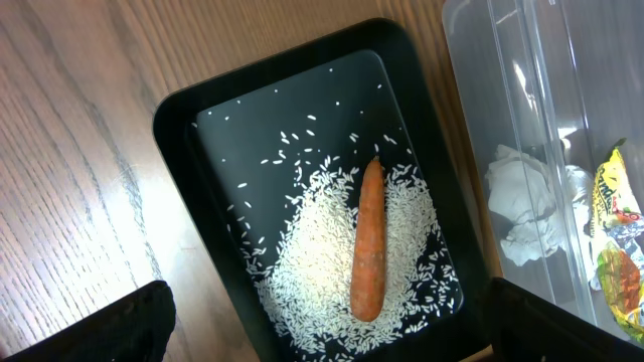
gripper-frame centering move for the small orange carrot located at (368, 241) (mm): right 35 and down 83
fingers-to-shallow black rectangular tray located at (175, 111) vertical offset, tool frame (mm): up 16
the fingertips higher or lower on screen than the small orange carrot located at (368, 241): lower
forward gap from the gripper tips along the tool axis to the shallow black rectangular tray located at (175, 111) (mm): 156
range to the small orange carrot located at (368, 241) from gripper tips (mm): 166
